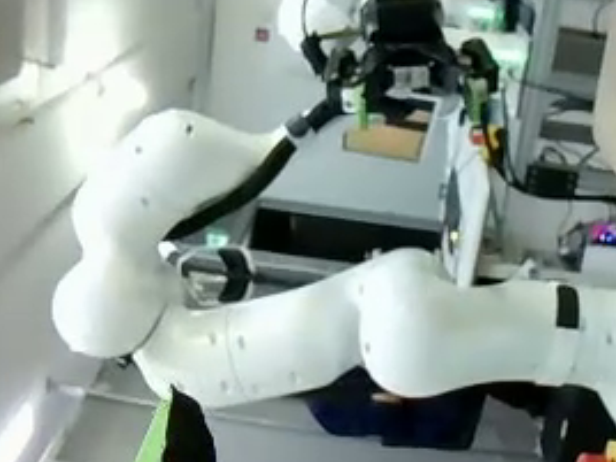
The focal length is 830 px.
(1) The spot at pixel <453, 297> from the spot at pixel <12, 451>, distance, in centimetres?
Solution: They're about 297.1 cm apart.
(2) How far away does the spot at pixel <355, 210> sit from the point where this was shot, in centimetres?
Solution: The spot at pixel <355, 210> sits about 589.5 cm away.
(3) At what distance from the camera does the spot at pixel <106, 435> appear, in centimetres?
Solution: It's 388.1 cm away.
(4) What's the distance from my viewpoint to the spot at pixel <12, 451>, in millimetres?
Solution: Approximately 3309 mm.
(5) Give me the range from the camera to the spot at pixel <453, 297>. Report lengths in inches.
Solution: 32.5 in or so.
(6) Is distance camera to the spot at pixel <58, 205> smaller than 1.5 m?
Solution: nope
